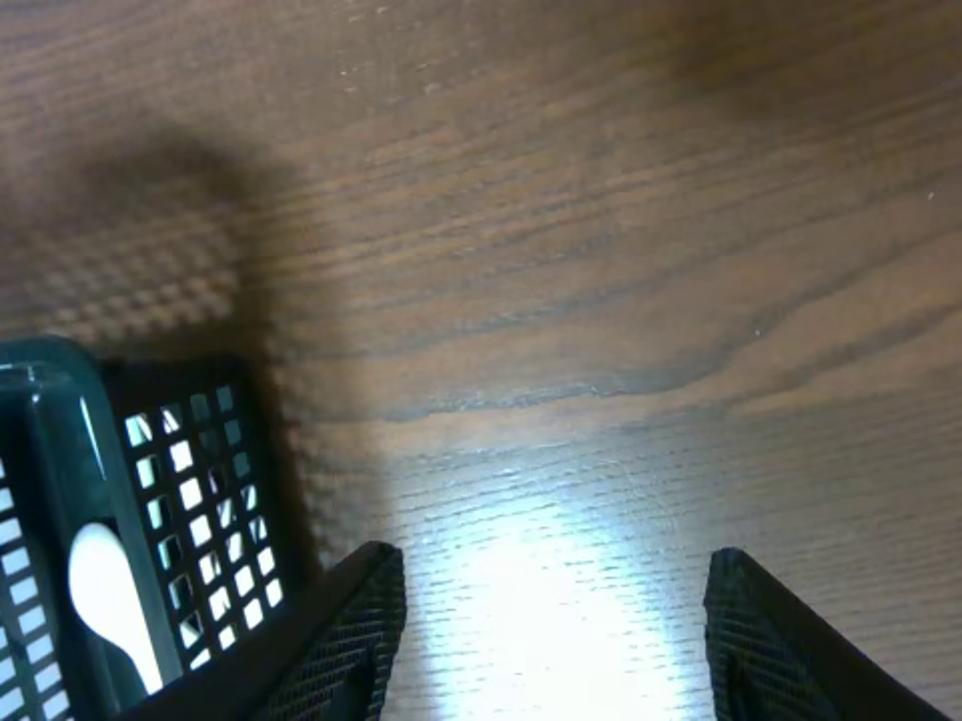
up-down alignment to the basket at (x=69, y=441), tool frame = down: 6.8 centimetres
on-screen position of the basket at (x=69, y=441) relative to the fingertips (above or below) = above
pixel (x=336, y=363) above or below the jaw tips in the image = above
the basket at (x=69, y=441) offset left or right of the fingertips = left: 19.6 centimetres
